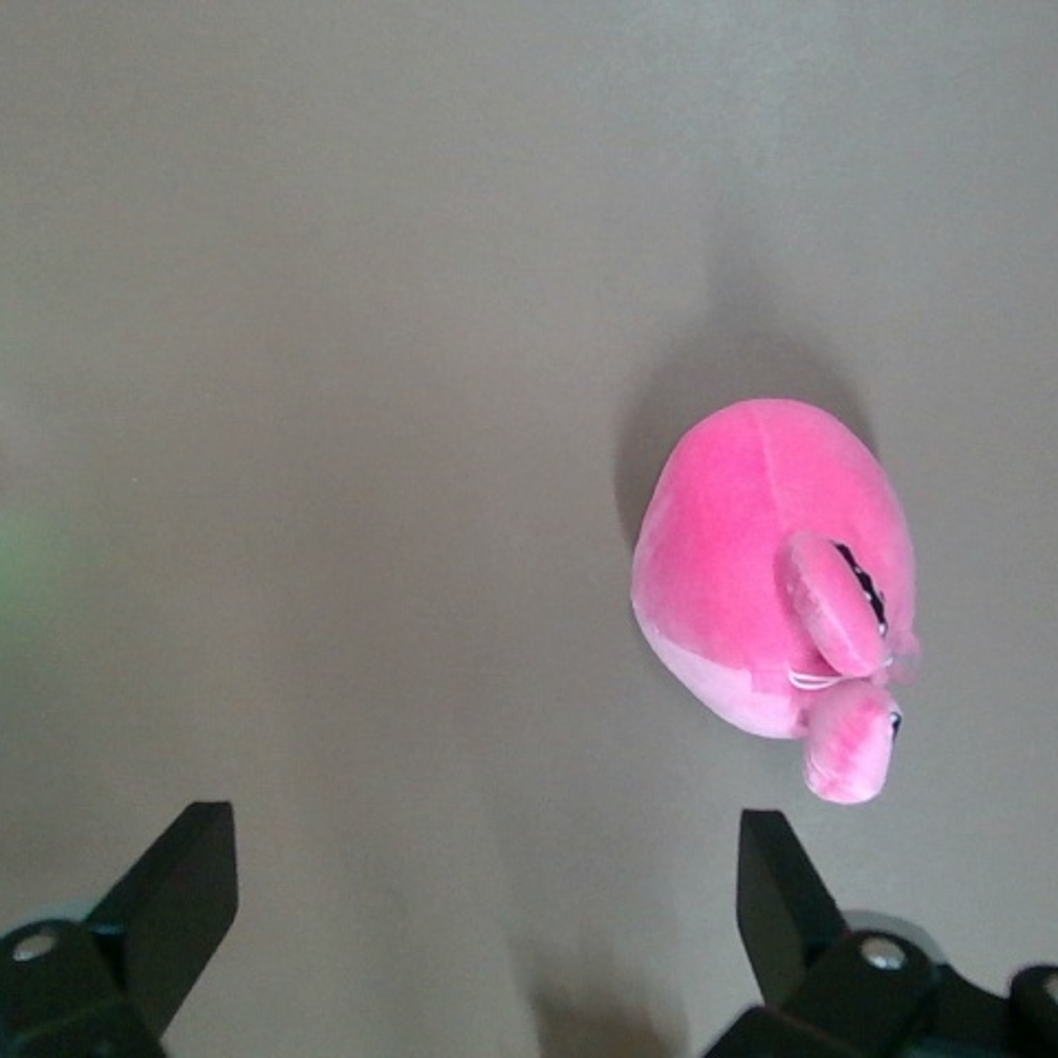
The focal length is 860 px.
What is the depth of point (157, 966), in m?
0.122
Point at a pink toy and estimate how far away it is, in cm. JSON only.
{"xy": [772, 556], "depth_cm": 39.5}
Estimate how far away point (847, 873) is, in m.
0.587
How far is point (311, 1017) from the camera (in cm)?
70.9
